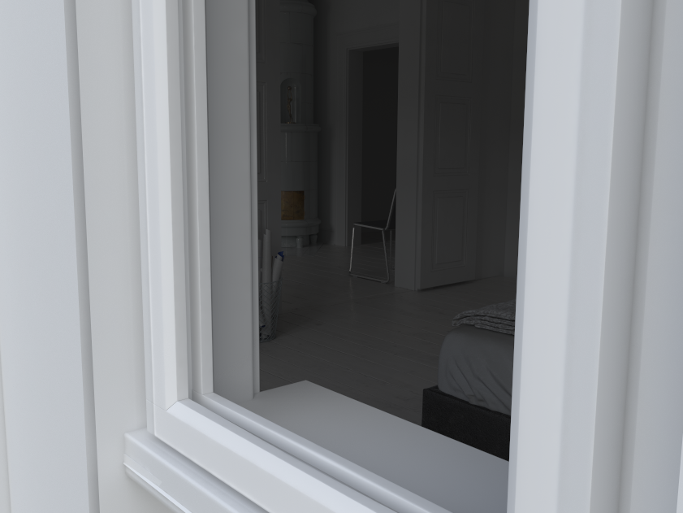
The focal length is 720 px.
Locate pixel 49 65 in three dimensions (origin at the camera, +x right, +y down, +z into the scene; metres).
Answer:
(-0.48, -0.31, 1.18)

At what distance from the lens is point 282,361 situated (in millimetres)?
3739

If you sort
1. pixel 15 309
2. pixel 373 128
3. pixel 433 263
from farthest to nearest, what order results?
pixel 373 128 > pixel 433 263 > pixel 15 309

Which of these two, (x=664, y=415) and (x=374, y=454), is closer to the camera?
(x=664, y=415)

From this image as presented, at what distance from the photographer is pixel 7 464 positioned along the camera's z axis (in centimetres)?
161

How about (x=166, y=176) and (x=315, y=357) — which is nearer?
(x=166, y=176)

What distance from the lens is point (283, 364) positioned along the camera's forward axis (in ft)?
12.1

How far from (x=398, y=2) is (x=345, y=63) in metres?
0.95

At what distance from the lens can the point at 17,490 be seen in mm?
1570

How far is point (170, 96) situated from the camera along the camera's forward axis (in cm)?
62

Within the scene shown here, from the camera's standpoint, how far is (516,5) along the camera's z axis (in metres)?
5.99

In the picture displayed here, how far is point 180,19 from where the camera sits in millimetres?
638

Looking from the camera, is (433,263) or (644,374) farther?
(433,263)

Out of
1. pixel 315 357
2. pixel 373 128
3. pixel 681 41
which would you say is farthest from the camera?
pixel 373 128

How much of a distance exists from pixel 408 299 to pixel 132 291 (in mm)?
4647

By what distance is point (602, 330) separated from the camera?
1.06 ft

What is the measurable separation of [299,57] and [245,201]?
717 cm

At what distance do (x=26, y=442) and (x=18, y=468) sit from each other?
0.35ft

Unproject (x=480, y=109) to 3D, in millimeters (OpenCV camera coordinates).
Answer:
(1106, -1172, 5759)

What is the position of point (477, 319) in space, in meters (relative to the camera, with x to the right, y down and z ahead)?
(0.44, 0.20, 2.33)

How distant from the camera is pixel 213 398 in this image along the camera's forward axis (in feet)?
2.19

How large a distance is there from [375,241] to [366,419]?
775 centimetres

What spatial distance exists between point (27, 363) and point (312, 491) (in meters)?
1.11
